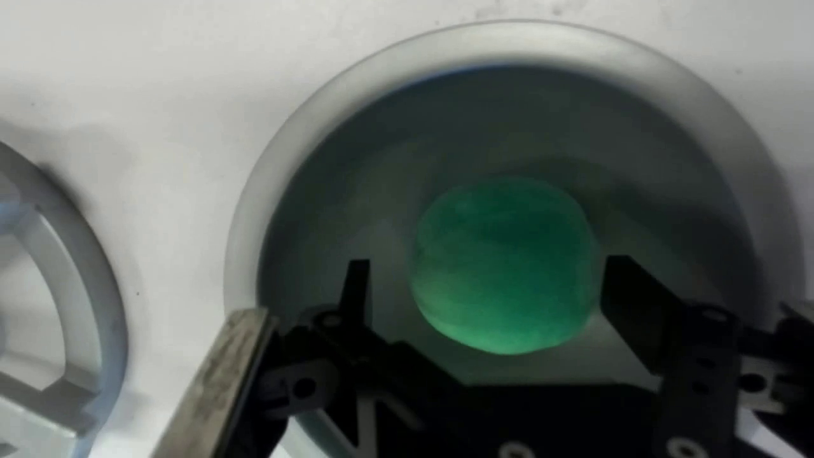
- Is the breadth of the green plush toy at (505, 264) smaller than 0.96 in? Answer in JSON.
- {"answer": false}
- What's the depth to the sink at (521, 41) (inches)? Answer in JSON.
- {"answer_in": 5.1}
